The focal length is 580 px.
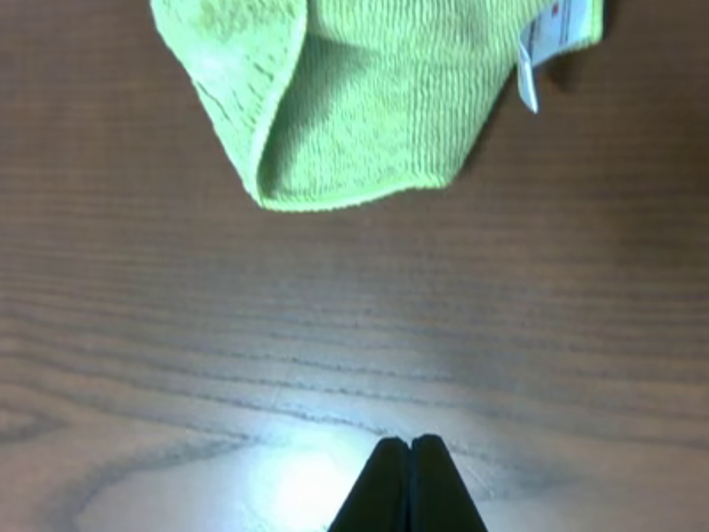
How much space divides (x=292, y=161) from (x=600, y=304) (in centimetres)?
11.5

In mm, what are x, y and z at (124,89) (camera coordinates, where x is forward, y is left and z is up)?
(231, 88, 69)

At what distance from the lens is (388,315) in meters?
0.199

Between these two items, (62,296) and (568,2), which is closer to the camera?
(568,2)

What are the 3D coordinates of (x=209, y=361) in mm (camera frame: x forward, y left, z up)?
(219, 53, -36)

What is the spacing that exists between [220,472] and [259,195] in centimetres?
10.4

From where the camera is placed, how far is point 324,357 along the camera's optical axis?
0.206 metres

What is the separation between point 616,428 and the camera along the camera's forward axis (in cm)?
17.6

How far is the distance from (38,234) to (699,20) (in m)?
0.254

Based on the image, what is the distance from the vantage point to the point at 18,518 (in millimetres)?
243

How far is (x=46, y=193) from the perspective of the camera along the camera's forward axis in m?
0.241

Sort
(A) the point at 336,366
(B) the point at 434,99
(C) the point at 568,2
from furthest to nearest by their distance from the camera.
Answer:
(A) the point at 336,366
(B) the point at 434,99
(C) the point at 568,2

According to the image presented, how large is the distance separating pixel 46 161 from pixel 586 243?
21.0 centimetres

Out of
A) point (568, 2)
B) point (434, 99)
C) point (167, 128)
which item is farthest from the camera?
point (167, 128)

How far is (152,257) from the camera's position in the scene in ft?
0.743

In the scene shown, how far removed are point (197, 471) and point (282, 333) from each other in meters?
0.063

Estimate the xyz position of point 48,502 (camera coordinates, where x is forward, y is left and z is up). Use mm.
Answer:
(239, 122, -95)

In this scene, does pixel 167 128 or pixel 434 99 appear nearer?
pixel 434 99

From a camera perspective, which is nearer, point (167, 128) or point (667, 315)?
point (667, 315)

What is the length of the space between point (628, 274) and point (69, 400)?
215mm

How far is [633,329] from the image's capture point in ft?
0.575

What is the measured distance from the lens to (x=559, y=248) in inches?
7.18

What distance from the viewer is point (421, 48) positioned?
6.73 inches
